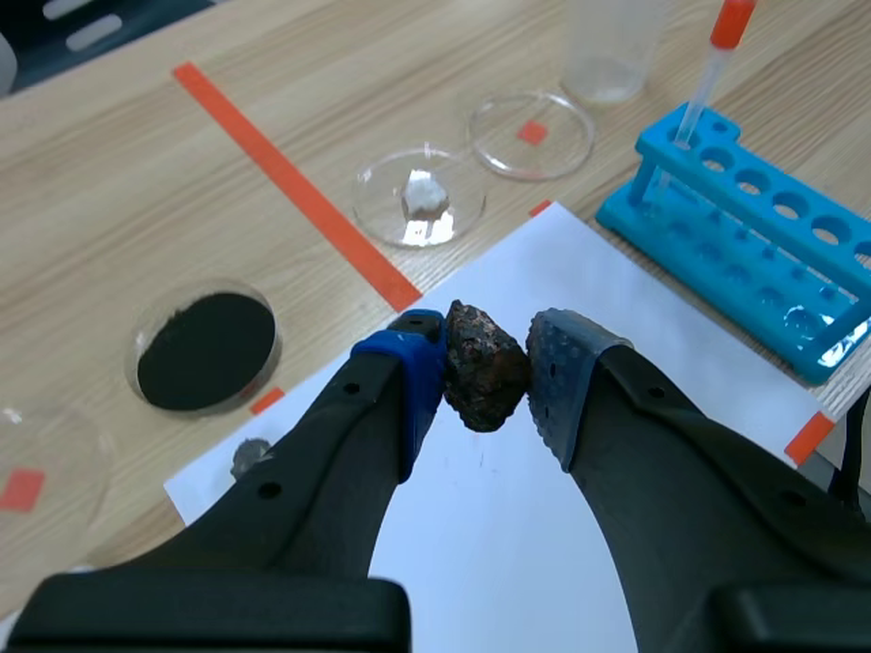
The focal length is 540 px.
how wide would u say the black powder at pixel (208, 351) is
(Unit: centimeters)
8.1 cm
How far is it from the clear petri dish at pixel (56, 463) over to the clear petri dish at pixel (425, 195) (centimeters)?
26.5 cm
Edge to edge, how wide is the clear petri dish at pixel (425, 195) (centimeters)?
9.1 cm
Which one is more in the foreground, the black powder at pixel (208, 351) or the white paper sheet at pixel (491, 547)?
the white paper sheet
